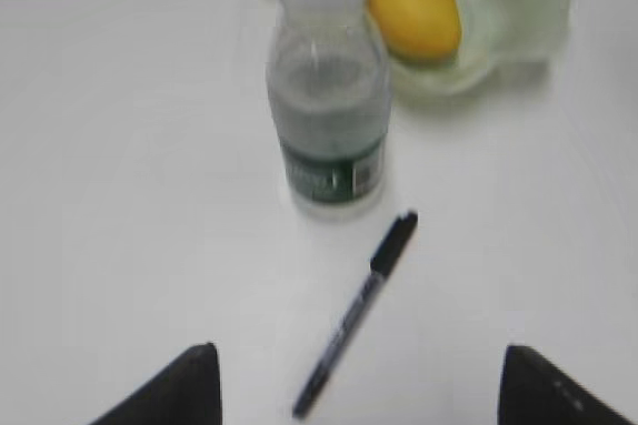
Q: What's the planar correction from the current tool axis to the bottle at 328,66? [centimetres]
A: 1.1 cm left and 6.1 cm up.
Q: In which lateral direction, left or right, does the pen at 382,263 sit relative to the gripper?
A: Right.
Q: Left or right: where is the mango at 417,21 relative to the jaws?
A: Right.
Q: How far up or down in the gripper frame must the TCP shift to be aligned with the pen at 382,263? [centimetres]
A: 4.9 cm down.
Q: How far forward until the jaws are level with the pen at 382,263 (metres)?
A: 0.186 m.
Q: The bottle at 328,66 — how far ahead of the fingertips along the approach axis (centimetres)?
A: 13.9 cm.
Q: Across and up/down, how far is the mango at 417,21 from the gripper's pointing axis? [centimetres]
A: 4.0 cm right and 7.9 cm up.
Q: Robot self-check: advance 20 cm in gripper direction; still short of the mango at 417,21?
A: Yes.
